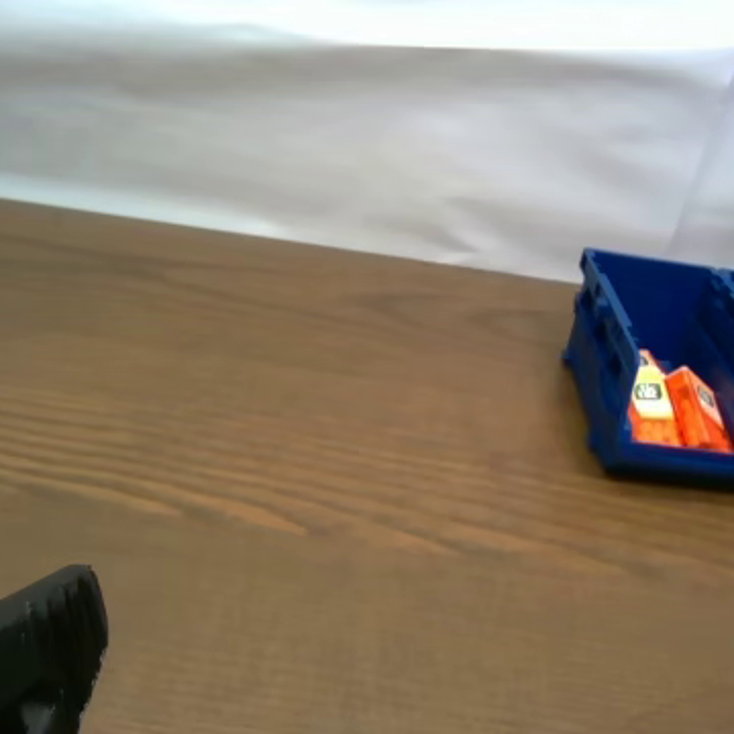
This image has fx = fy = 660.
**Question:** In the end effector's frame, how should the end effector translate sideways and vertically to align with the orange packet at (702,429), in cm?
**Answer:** right by 15.4, then down by 13.0

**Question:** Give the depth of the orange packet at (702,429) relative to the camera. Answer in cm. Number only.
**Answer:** 38.7

